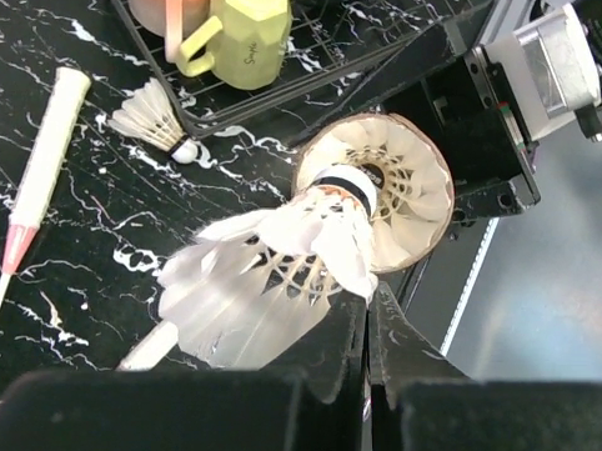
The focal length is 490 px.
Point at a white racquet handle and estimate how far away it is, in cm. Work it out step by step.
Pixel: (46, 153)
Edge pixels: (24, 226), (76, 70)
Apparent span = √((76 − 24)² + (226 − 70)²) = 164 px
True span ≈ 16.2 cm
Distance from the camera = focal length × true span / apparent span = 490 × 16.2 / 164 = 48.4 cm
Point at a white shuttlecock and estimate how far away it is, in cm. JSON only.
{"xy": [271, 277], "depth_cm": 15.7}
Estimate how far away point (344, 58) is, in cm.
62.2
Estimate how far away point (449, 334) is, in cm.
58.8
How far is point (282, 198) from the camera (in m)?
0.554
